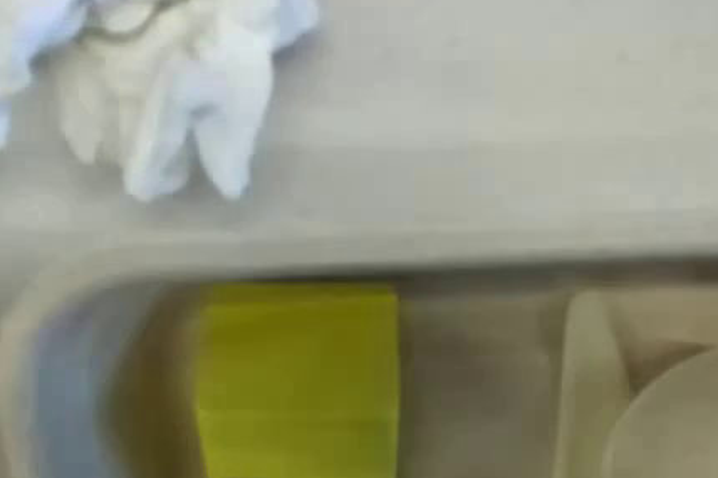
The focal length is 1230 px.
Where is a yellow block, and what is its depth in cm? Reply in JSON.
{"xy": [297, 339], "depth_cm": 18.3}
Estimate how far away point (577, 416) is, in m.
0.20
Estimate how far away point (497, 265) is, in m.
0.18
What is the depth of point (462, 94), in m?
0.18
